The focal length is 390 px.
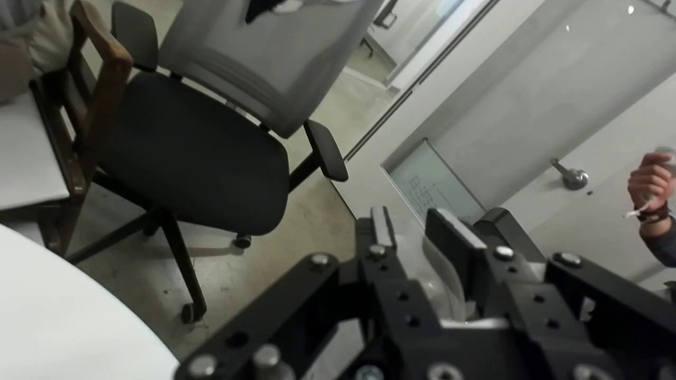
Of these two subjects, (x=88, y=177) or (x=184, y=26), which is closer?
(x=88, y=177)

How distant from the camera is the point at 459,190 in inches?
86.28

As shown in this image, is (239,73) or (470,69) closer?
(239,73)

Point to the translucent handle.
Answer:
(433, 287)

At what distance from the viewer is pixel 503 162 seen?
80.42 inches

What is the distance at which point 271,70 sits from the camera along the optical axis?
107.8 centimetres

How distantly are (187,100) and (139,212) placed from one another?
60.3 centimetres

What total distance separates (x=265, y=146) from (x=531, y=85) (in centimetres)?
140.9

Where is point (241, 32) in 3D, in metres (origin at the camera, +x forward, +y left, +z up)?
(1.009, 0.250, 0.411)

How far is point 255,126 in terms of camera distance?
128.6 centimetres

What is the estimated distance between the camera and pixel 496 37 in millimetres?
1882

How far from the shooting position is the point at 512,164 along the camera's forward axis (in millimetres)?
2018

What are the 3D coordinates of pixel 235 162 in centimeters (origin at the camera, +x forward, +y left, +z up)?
(107.3, 28.2, 7.9)

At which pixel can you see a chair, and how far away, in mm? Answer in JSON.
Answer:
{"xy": [195, 152], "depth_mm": 994}

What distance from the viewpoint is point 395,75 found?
14.628 ft

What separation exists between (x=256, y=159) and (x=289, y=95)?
210mm

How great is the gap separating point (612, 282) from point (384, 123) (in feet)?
7.254

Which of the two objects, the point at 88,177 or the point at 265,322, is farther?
the point at 88,177

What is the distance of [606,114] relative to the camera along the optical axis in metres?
1.758
